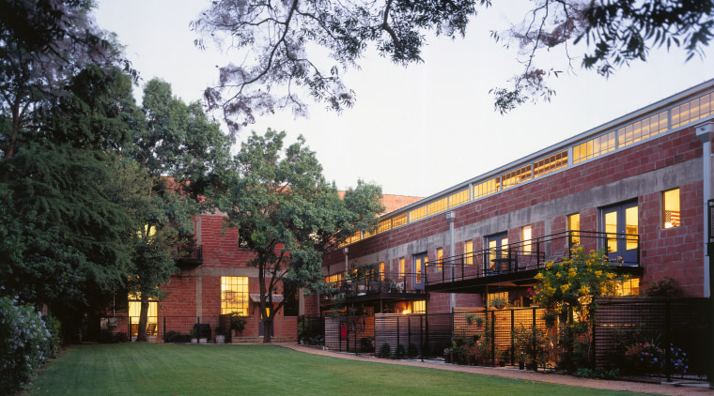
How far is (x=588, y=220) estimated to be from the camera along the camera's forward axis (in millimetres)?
22469

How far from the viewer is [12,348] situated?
478 inches

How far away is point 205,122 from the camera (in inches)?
1496

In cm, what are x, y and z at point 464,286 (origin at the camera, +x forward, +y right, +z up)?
(2530, 400, -330)

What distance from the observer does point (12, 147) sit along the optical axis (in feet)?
66.1

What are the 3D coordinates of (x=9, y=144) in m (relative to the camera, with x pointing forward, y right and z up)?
(20.61, -10.50, 1.63)

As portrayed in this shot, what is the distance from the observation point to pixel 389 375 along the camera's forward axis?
59.6 feet

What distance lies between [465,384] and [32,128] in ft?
46.0

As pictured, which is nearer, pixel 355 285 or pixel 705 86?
pixel 705 86

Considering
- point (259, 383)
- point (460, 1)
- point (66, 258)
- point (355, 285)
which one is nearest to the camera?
point (460, 1)

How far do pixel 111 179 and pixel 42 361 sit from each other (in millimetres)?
9072

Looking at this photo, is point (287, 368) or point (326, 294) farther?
point (326, 294)

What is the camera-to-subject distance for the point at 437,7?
417 inches

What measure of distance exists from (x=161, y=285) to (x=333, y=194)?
35.4 ft

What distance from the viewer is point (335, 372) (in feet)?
63.2

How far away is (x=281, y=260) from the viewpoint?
126ft

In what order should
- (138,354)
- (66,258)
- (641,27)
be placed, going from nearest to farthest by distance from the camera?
(641,27) → (66,258) → (138,354)

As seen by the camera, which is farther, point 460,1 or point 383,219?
point 383,219

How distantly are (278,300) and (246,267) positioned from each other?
3126 mm

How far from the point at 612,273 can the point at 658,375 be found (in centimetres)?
304

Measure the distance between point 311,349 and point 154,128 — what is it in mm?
14701

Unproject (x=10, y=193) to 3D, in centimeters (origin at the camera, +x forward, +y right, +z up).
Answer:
(1683, -855, 10)

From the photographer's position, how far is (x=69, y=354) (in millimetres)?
26297
